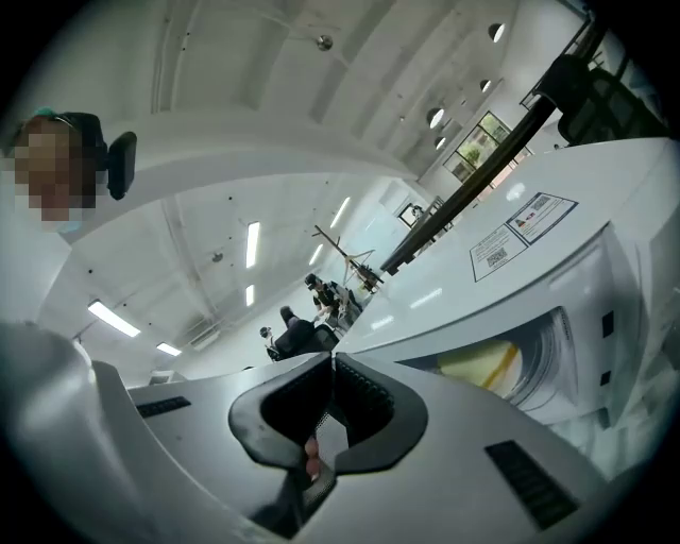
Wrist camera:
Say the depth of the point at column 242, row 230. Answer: around 3.10m
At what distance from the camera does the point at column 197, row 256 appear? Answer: around 2.55m
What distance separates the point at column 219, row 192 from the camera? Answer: around 2.20m
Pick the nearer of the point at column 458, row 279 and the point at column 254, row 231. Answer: the point at column 458, row 279
